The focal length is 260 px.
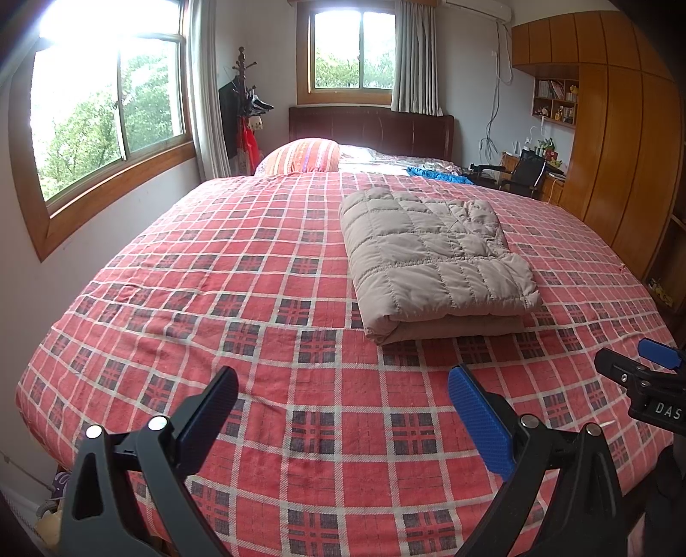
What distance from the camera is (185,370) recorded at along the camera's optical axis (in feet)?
0.835

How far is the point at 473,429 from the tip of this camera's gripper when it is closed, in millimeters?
72

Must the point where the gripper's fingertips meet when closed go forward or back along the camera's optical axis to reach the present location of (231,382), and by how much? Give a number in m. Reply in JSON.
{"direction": "back", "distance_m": 0.030}

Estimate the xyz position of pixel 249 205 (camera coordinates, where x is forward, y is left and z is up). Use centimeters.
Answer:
(61.0, 23.5, 21.6)

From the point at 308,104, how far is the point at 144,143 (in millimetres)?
1785

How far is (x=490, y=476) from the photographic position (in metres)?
0.167

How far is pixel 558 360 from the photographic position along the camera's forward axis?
0.837 ft

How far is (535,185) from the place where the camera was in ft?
5.726

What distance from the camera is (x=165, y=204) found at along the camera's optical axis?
4.516ft

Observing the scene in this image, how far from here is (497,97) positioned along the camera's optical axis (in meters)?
1.938

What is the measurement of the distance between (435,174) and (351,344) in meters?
1.818

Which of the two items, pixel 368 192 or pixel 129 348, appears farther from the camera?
pixel 368 192

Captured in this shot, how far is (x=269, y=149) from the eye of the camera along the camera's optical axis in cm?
252.6

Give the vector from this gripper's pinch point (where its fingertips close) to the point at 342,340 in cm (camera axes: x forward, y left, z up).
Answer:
(16.3, 0.0, -2.2)

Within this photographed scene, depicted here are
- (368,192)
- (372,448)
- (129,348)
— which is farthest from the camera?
(368,192)

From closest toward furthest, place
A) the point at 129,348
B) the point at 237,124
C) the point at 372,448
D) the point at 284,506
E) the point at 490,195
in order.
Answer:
the point at 284,506 → the point at 372,448 → the point at 129,348 → the point at 490,195 → the point at 237,124

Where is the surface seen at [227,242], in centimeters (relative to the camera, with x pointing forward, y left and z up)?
(46.6, 22.1, 9.3)

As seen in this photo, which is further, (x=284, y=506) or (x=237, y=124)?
(x=237, y=124)

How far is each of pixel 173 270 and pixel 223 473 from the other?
0.360 metres

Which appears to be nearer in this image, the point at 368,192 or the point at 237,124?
the point at 368,192

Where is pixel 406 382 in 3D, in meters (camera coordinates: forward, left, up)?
(0.254, -0.066, -0.094)

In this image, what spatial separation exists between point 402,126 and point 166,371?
2856 millimetres

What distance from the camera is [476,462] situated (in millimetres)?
180

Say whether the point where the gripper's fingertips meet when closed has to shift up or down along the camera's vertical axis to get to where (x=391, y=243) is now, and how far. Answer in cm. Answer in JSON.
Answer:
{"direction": "up", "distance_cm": 9.1}

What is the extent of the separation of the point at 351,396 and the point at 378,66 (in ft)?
10.148

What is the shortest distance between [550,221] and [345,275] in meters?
0.706

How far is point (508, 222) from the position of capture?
0.568 meters
